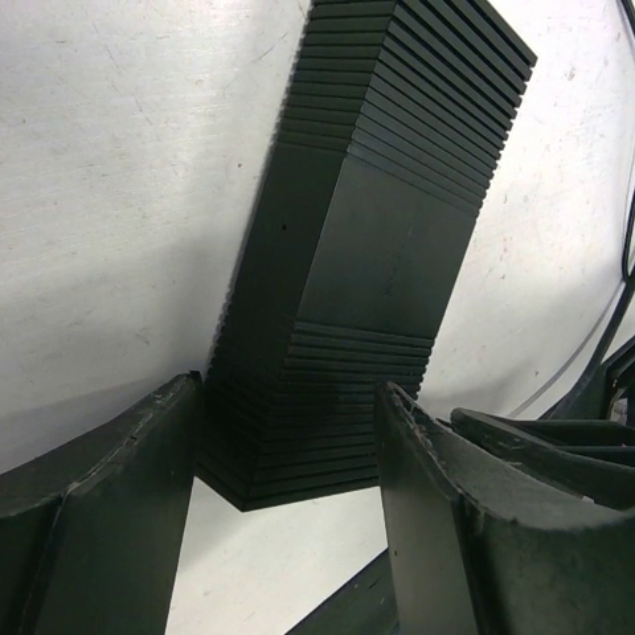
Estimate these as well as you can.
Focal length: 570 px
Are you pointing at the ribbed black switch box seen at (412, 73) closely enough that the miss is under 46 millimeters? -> no
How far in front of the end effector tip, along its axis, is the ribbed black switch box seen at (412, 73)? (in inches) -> 2.0 inches
